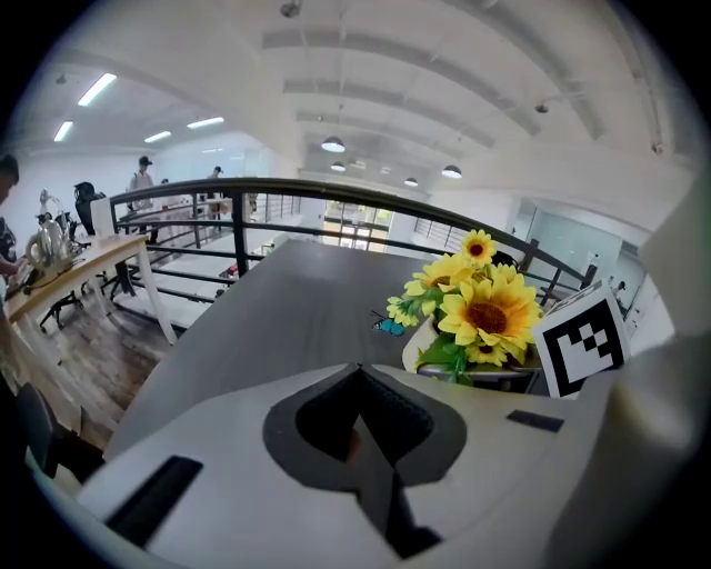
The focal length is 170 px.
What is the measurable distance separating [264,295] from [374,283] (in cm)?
28.8

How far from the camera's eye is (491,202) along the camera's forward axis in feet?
12.656

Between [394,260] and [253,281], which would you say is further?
[394,260]

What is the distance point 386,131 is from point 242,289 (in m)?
6.230

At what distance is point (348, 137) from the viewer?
4672 mm

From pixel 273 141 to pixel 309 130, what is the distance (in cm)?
179.3

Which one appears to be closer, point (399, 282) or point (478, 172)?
point (399, 282)

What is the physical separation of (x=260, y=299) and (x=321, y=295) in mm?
128

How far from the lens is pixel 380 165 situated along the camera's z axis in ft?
19.163

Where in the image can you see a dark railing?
[221,196]

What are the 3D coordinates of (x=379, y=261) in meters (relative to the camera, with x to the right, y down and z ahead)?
(0.087, -0.089, 0.693)

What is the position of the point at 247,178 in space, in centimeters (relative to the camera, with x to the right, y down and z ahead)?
(-54.6, -51.5, 66.4)

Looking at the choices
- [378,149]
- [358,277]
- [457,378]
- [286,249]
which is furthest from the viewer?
[378,149]

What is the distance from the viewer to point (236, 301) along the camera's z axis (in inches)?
10.89

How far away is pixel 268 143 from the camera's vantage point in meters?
3.208

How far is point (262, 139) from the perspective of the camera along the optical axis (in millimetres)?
2959

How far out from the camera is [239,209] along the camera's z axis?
70.7 centimetres

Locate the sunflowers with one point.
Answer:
(484, 311)

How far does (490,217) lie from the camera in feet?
12.900
